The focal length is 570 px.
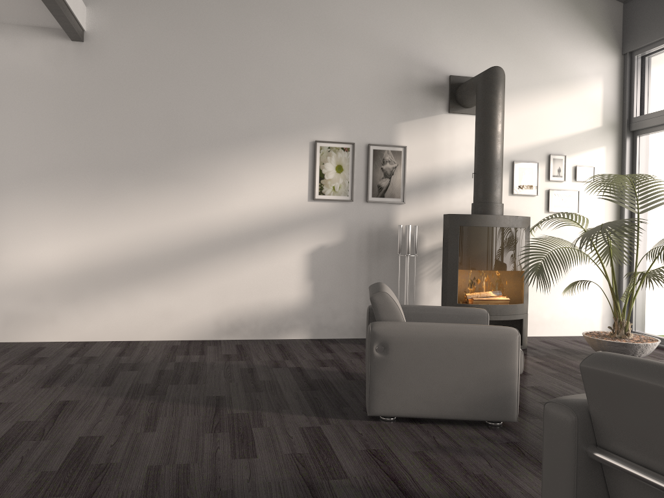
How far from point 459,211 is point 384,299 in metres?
2.82

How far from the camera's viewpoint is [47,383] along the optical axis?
12.3 ft

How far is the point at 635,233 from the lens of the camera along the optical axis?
615cm

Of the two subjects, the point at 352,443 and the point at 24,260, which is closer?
the point at 352,443

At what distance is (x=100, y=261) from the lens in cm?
518

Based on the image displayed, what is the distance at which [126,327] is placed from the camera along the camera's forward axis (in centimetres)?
523

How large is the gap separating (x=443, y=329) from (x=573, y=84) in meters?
4.16

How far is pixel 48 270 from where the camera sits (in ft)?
16.7

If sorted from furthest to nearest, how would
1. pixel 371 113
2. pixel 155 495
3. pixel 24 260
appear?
pixel 371 113, pixel 24 260, pixel 155 495

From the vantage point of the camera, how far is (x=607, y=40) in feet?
20.5

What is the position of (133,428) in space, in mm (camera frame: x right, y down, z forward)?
(-1024, 1042, 2960)

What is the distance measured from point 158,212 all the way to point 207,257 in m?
0.61

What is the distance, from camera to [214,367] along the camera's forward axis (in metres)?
4.31

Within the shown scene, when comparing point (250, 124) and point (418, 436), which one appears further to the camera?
point (250, 124)

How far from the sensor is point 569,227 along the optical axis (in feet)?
20.2

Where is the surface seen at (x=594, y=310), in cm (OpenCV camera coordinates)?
(284, 90, 621)

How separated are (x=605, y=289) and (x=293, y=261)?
3.44m

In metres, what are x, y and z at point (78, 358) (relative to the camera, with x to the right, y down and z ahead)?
(-1.99, 1.03, 4.49)

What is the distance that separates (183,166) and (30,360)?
2065mm

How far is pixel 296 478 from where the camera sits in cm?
243

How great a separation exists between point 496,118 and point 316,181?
1.78 meters

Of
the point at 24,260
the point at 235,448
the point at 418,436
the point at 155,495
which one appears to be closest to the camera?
the point at 155,495

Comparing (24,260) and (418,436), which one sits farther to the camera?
(24,260)
